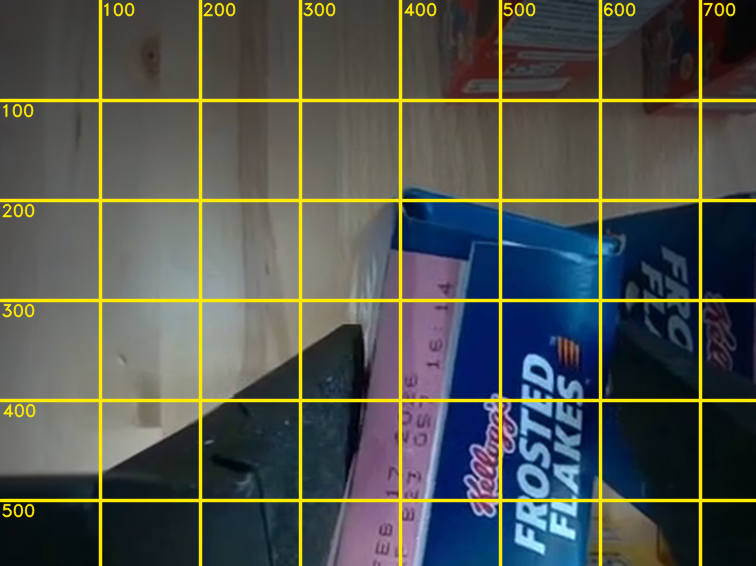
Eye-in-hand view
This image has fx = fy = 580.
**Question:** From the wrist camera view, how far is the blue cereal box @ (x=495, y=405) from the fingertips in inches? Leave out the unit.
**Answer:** 0.9

